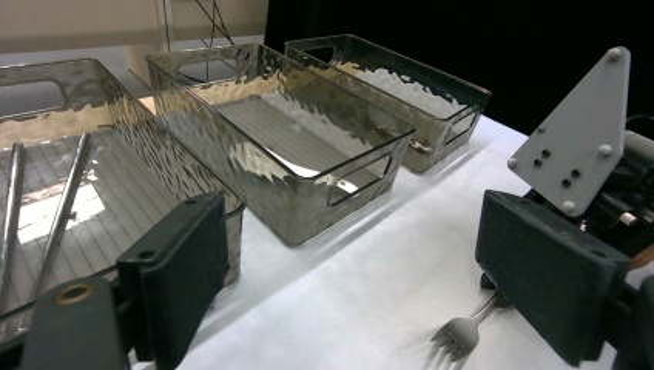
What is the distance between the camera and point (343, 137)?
404 mm
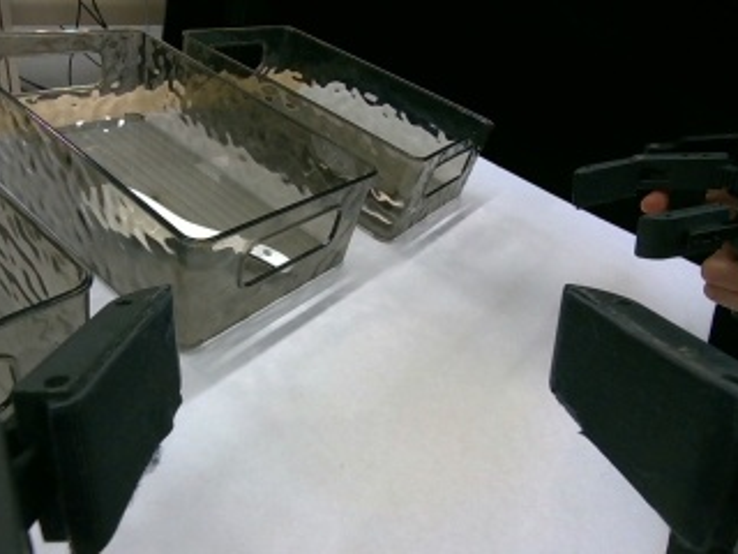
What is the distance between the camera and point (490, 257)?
437 mm
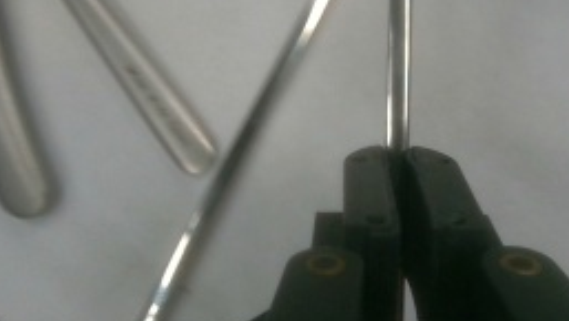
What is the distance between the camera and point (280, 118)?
152 mm
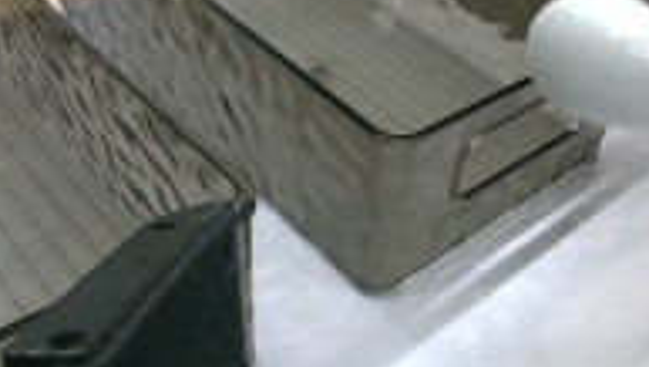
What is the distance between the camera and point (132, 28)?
347 mm
